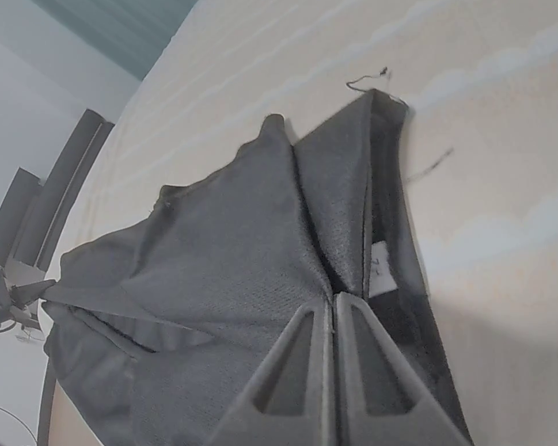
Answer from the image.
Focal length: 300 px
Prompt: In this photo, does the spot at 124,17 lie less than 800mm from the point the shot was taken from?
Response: no

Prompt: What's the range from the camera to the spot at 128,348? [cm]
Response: about 23.3cm

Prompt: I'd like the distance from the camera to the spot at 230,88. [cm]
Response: about 31.6cm

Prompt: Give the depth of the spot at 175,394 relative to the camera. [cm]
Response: about 16.9cm

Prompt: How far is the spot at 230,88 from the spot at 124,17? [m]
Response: about 2.209m

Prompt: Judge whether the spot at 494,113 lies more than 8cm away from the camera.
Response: yes

